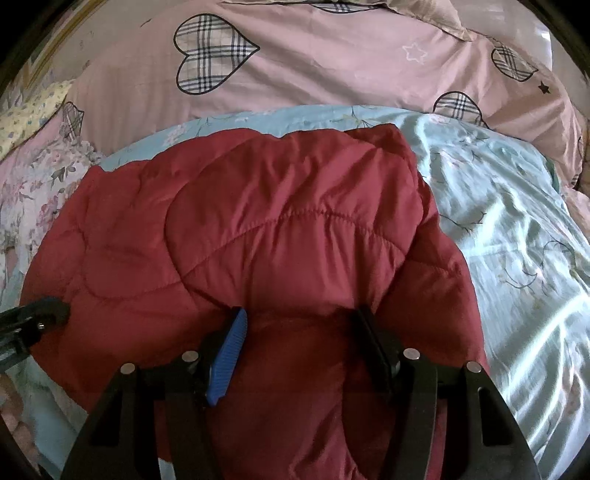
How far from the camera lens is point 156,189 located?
16.6cm

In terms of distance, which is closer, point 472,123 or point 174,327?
point 174,327

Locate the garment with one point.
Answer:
[277, 229]

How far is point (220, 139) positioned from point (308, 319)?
0.611 ft

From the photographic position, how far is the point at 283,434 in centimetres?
7.1

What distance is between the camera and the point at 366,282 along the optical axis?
0.117 meters

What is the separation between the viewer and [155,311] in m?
0.115

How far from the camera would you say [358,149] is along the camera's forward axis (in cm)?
16.0

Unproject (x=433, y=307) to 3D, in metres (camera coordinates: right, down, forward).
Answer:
(0.067, 0.028, 0.098)

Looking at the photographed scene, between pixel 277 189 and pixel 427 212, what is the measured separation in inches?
4.01

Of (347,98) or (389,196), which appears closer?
(389,196)

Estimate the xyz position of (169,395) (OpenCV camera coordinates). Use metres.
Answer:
(-0.041, 0.045, 0.053)

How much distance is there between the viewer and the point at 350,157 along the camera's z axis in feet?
0.506

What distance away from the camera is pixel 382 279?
11.7 cm

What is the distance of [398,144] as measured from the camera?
169 mm

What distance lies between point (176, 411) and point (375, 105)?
53.4 cm

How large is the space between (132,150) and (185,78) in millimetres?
234
